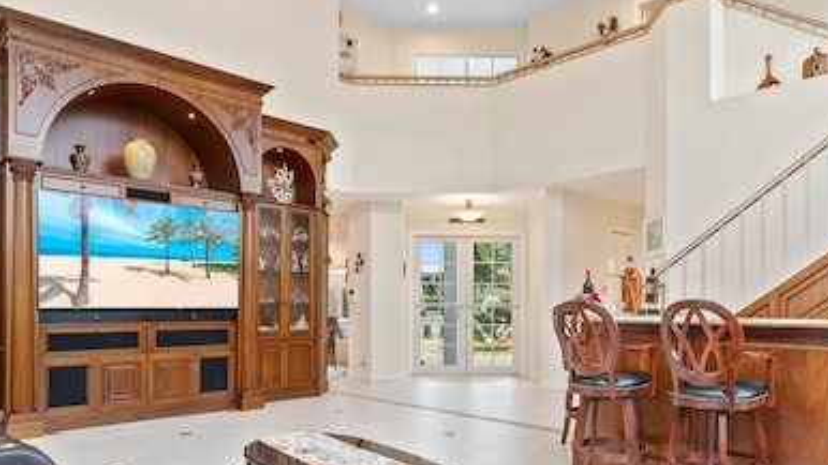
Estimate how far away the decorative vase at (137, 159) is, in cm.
562.5
